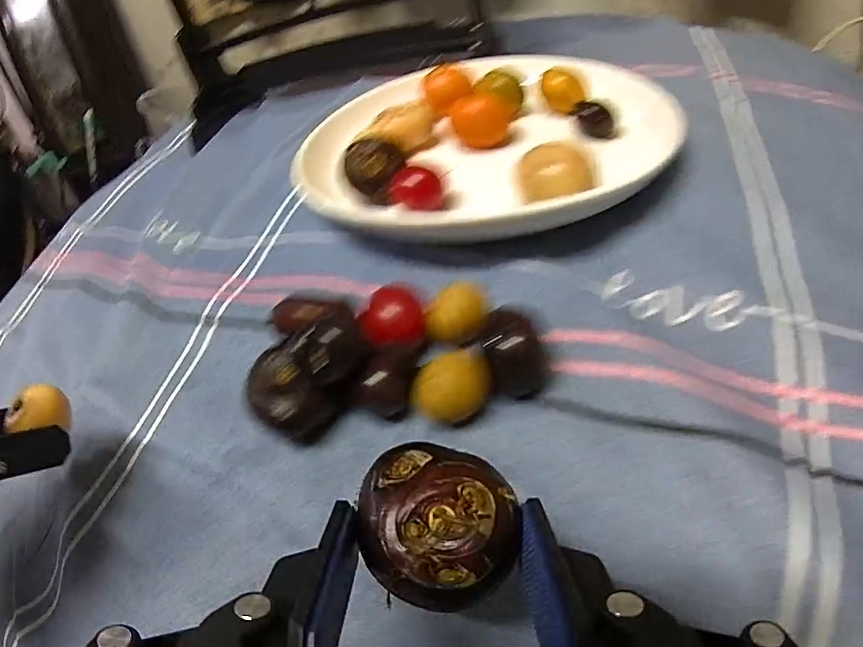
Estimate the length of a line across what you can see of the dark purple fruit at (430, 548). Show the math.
Physical size: about 3.9 cm
Edge pixels: (415, 605), (457, 452)
Apparent size = sqrt((457 - 415)^2 + (605 - 452)^2) = 159 px
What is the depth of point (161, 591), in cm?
17.2
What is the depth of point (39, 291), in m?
0.370
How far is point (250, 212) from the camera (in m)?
0.333
